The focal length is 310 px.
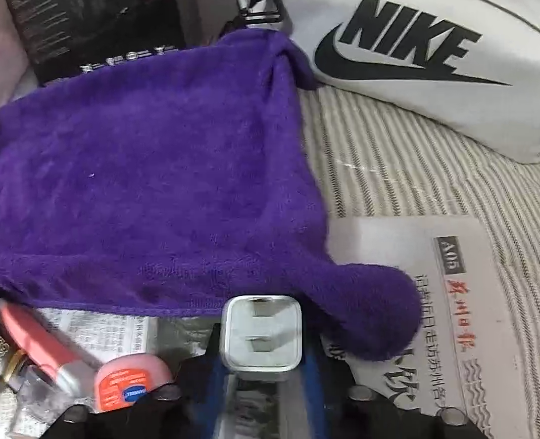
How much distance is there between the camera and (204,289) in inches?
4.29

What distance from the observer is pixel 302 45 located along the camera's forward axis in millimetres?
216

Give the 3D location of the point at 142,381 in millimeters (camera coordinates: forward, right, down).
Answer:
(97, -48, 59)

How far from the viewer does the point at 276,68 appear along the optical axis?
20.4 centimetres

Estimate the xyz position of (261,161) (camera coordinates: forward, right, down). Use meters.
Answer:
(0.183, -0.005, -0.034)

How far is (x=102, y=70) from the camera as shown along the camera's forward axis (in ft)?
0.772

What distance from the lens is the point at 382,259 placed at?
14.0cm

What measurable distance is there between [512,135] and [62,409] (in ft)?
1.081

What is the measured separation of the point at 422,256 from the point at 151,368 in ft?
0.430

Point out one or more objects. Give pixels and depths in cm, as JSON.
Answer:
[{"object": "white plug adapter", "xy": [261, 341], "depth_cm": 9.7}, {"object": "pink tin", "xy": [130, 381], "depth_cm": 9.6}, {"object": "striped sheet", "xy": [486, 194], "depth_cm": 17.0}, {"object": "white Nike bag", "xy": [436, 27], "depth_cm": 15.2}, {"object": "pink tube", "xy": [37, 341], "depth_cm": 11.0}, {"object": "purple towel", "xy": [138, 194], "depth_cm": 17.4}]

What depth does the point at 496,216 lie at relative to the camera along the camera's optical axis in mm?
159

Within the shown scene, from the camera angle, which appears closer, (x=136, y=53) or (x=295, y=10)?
(x=295, y=10)

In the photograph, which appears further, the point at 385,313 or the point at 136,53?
the point at 136,53

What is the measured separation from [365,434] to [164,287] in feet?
0.281

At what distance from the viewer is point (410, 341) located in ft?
0.346

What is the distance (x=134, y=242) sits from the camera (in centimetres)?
15.2

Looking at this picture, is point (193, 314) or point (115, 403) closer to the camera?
point (115, 403)

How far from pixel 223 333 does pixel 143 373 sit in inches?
1.47
